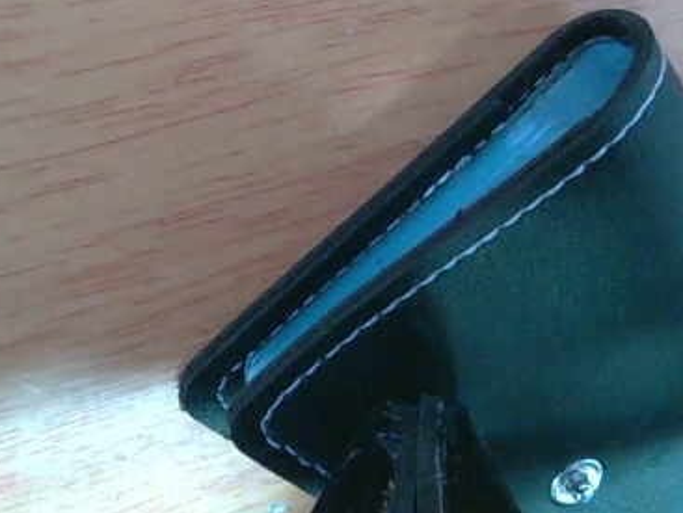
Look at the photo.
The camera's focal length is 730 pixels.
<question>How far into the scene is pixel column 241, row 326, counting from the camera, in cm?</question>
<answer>9.7 centimetres</answer>
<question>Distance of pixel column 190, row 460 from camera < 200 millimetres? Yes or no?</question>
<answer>Yes</answer>
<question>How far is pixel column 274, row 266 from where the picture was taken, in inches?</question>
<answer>3.8 inches</answer>
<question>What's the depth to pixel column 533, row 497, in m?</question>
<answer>0.111 metres</answer>
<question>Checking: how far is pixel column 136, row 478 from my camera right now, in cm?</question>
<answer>10.7 centimetres</answer>
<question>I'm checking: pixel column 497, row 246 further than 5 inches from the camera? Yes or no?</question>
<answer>No</answer>
